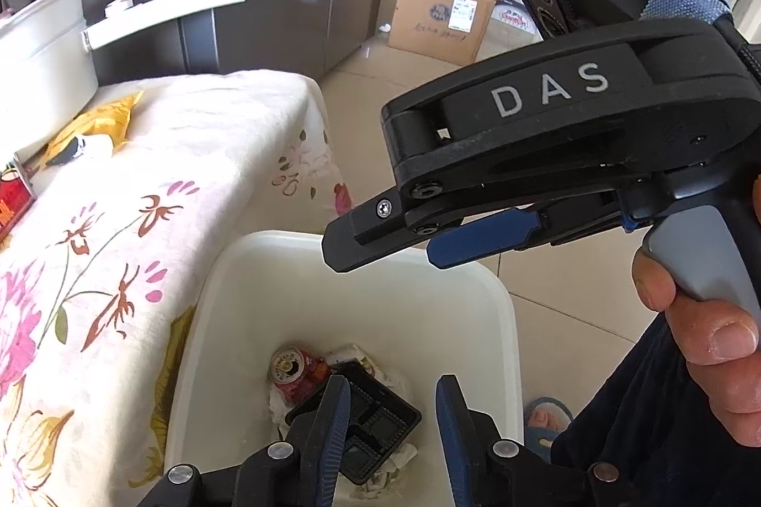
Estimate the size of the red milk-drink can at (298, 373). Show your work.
Real span ≈ 6.2 cm
Endpoints: (280, 349), (313, 392)
Span in pixels = √((313 - 280)² + (392 - 349)²) = 54 px
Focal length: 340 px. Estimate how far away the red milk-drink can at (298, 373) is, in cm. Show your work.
Distance = focal length · real span / span in pixels = 340 · 6.2 / 54 = 39.0 cm
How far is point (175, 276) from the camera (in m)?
0.150
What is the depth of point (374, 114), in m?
0.757
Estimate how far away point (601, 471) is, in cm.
6.2
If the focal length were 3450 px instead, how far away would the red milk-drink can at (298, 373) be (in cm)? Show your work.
Distance = focal length · real span / span in pixels = 3450 · 6.2 / 54 = 396.1 cm
